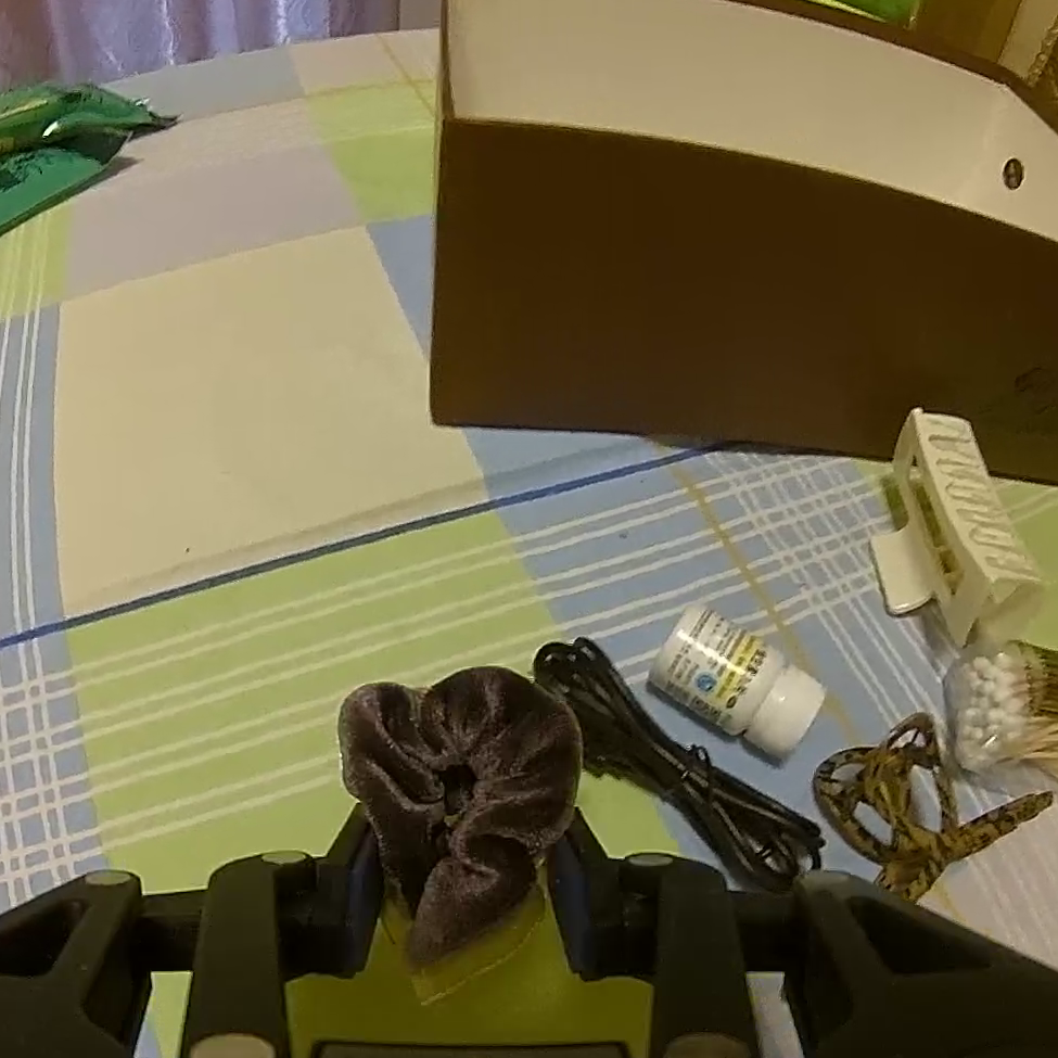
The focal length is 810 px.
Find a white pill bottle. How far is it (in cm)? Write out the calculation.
Pixel: (717, 668)
Edge pixels: (712, 725), (763, 642)
Size in pixels = √((763 − 712)² + (725 − 642)²) = 97 px
Actual size ≈ 2.7 cm
Depth = focal length × actual size ÷ size in pixels = 810 × 2.7 ÷ 97 = 22.5 cm
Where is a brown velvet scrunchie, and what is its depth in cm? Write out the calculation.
Pixel: (464, 772)
Edge pixels: (434, 685), (517, 906)
Size in pixels = √((517 − 434)² + (906 − 685)²) = 236 px
Actual size ≈ 4.1 cm
Depth = focal length × actual size ÷ size in pixels = 810 × 4.1 ÷ 236 = 14.1 cm
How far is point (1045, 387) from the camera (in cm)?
24.2
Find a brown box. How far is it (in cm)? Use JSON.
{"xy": [663, 253], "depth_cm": 20.9}
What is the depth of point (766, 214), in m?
0.194
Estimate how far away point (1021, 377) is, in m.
0.239
